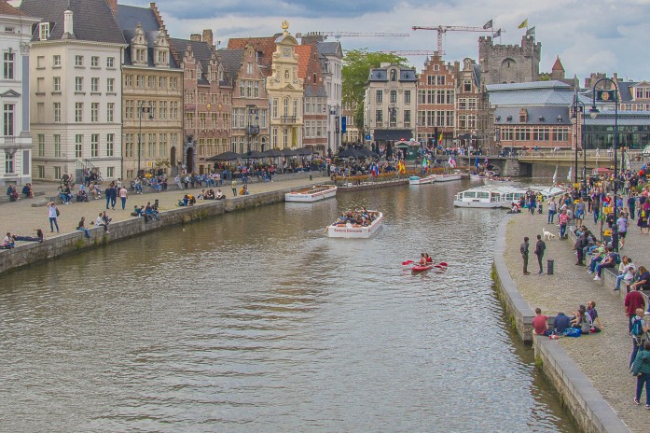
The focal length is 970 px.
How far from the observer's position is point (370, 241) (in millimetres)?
48975

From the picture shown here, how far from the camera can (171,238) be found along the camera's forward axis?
4920 centimetres

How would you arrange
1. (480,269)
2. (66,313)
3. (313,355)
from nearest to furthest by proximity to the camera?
(313,355) < (66,313) < (480,269)

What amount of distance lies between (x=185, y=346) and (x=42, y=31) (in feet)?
162

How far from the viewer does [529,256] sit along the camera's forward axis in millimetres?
37798

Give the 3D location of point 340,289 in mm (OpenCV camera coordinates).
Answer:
(550, 2602, 34868)

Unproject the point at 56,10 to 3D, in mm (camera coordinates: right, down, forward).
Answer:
(-20076, -15341, 70428)

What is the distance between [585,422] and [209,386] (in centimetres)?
845

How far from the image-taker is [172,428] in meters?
19.7

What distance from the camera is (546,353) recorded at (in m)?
23.1

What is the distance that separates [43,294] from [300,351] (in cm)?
1207

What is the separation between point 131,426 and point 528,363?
33.9 feet

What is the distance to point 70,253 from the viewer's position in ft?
139

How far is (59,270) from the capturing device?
3862 centimetres

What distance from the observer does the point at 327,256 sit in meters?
43.4

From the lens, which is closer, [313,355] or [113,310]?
[313,355]

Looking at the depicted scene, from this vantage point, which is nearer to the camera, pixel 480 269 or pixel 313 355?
pixel 313 355

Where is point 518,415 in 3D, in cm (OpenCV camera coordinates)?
(401, 411, 2061)

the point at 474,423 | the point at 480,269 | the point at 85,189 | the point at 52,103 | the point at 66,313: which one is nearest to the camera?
the point at 474,423

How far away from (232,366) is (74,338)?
5537 millimetres

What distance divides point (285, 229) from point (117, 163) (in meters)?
23.0

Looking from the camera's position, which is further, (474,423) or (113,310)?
(113,310)

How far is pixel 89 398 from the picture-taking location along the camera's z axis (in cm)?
2158
